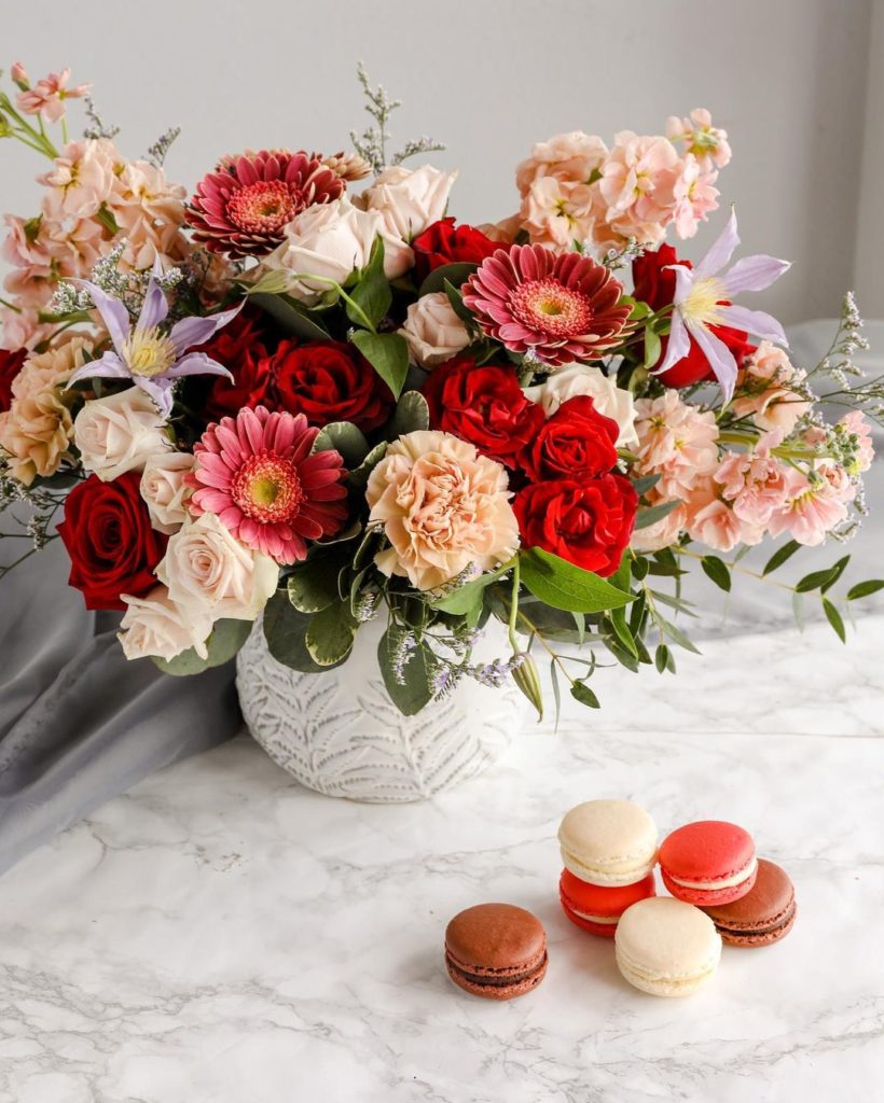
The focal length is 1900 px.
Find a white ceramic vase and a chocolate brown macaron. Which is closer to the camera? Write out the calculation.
White ceramic vase: pixel (371, 726), depth ≈ 98.0 cm
Chocolate brown macaron: pixel (496, 951), depth ≈ 86.2 cm
Comparison: 86.2 < 98.0
Closer to the camera: chocolate brown macaron
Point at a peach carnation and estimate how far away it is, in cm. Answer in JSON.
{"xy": [440, 508], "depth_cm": 81.4}
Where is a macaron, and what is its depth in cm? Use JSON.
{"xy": [666, 947], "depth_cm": 85.7}
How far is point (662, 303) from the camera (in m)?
0.898
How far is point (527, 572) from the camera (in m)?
0.859
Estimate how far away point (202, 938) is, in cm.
92.3
